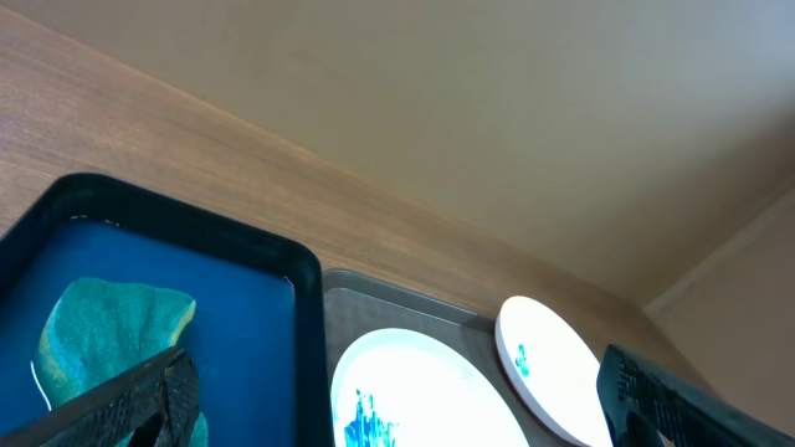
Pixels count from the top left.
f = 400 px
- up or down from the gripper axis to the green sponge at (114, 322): Down.
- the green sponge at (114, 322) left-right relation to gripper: Left.
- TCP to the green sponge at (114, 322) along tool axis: 10.1 cm.
